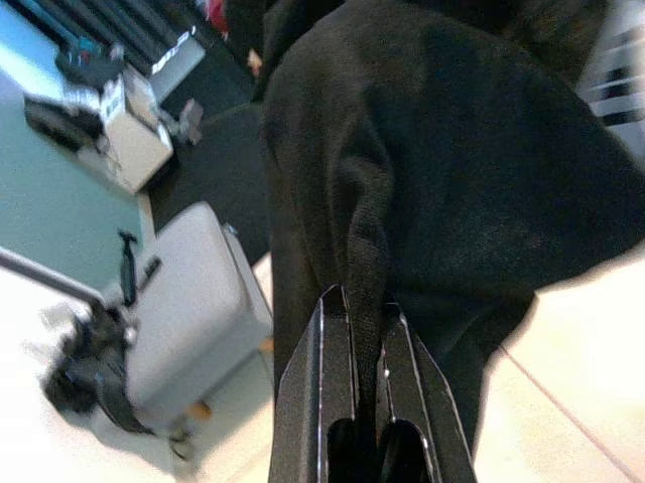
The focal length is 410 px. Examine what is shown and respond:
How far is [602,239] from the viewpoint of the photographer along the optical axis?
0.112 meters

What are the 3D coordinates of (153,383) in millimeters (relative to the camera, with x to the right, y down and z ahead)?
(-404, 341, 959)

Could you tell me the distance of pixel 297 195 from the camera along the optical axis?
123 mm

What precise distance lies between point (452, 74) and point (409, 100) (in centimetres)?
1.5

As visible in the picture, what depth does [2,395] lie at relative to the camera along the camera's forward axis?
0.896 metres

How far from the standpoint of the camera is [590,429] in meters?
0.745

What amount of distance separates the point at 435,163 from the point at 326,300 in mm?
47

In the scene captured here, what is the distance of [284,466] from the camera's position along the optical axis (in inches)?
2.65

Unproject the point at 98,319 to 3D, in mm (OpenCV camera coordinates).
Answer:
(-594, 209, 1065)

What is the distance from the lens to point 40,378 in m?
0.987

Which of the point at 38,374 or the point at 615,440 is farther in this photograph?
the point at 38,374

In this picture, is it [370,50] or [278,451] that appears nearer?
[278,451]

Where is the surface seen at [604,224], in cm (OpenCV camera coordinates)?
(7.6, -0.4, 11.0)

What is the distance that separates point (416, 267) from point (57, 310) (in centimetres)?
118.0

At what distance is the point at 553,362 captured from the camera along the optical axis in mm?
826

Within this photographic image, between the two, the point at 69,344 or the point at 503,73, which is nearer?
the point at 503,73

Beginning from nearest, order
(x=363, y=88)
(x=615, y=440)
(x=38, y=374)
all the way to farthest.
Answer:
(x=363, y=88) → (x=615, y=440) → (x=38, y=374)

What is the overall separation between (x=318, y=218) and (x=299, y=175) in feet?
0.051

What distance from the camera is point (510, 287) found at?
0.112 metres

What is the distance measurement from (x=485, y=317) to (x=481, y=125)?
54 millimetres

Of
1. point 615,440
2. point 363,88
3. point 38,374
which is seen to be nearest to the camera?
point 363,88

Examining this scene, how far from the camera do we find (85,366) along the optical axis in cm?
96.9

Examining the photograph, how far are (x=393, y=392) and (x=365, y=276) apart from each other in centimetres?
2.4
